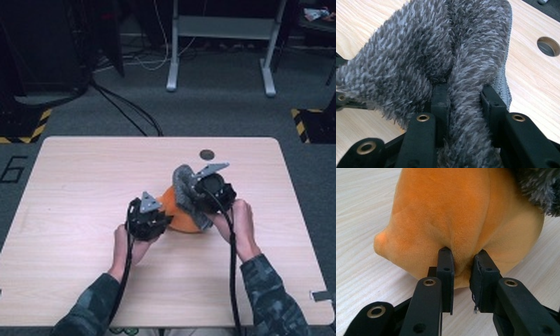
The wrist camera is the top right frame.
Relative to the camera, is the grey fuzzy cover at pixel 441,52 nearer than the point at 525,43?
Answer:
yes
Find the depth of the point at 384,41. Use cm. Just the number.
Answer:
8.9
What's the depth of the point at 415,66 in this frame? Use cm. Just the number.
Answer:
10.0
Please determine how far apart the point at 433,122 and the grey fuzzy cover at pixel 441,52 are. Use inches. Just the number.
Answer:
2.0
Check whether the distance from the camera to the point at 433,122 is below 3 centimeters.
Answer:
no
